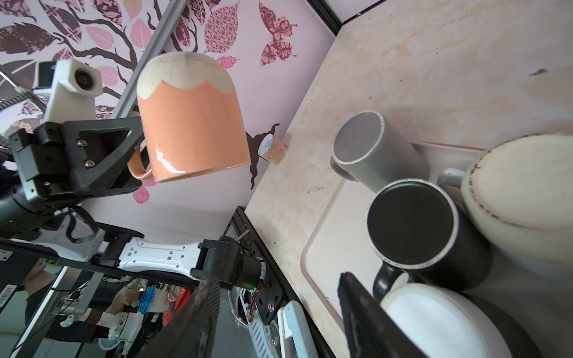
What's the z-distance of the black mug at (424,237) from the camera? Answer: 0.168 m
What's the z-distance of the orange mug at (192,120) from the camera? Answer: 0.155 m
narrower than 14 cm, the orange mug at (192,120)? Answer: Yes
